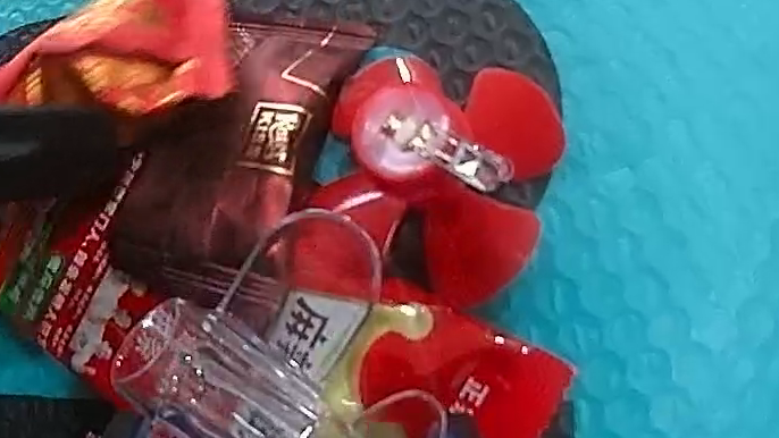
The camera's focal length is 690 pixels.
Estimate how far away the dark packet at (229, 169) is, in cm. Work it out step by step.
Actual size ≈ 5.7 cm
Endpoints: (168, 294), (302, 23)
Apparent size = √((302 - 168)² + (294 - 23)²) = 302 px
Distance = focal length · actual size / apparent size = 690 · 5.7 / 302 = 13.0 cm
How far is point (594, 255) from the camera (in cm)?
11.2
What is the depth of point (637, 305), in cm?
10.9
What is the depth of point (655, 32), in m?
0.11
